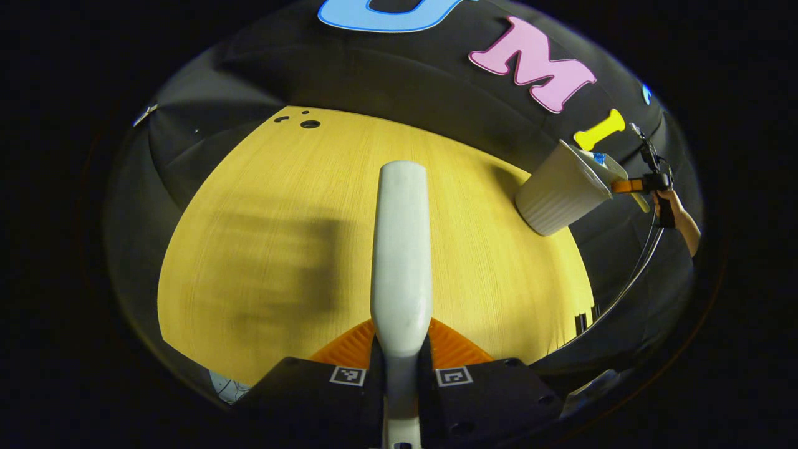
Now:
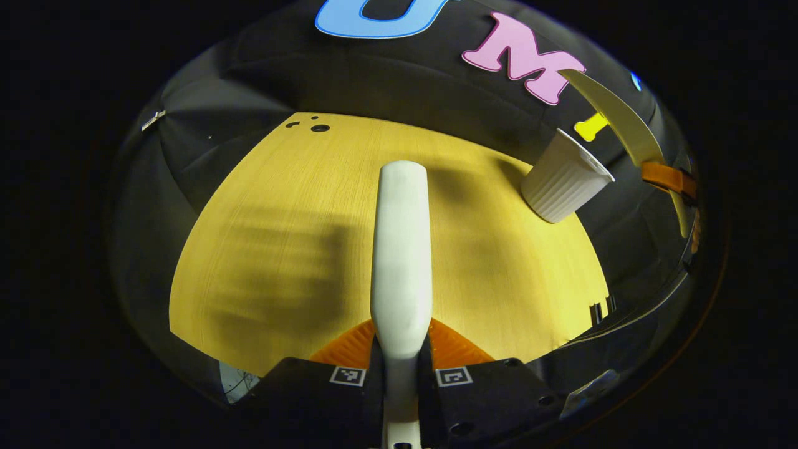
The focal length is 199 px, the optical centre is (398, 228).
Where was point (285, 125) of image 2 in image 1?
[274, 119]
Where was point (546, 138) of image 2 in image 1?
[546, 148]
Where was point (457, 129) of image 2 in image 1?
[454, 131]
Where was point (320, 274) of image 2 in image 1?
[308, 282]
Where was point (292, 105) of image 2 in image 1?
[283, 99]
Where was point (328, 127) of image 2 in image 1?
[318, 123]
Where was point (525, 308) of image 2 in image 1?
[515, 317]
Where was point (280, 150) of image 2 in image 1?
[270, 144]
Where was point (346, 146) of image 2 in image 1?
[338, 143]
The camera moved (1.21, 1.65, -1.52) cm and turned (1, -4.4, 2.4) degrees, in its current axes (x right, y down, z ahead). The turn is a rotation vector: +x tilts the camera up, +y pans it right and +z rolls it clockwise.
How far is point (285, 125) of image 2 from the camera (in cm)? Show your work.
In image 1: (274, 119)
Lens distortion: too large to triangulate
Estimated depth: about 46.8 cm
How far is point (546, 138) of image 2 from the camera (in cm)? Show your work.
In image 1: (546, 148)
Lens distortion: too large to triangulate
Estimated depth: about 52.0 cm
